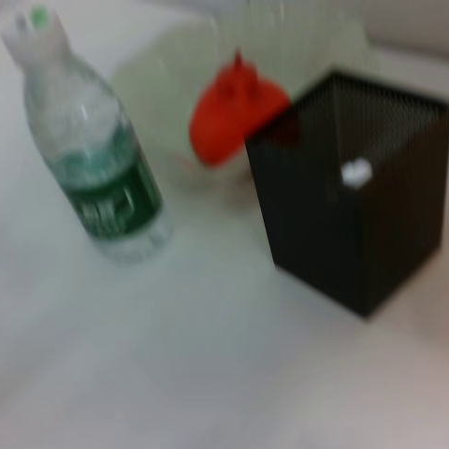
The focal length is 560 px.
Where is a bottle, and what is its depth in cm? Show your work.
Location: (95, 168)
Opposite edges: (41, 155), (124, 109)
Size in the image = sqrt((124 - 41)**2 + (155 - 109)**2) = 95 px
Real size ~ 5.7 cm
Depth = focal length * real size / size in the image = 560 * 5.7 / 95 = 33.6 cm
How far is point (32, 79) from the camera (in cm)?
31.3
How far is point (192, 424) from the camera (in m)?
0.309
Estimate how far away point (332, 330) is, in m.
0.326
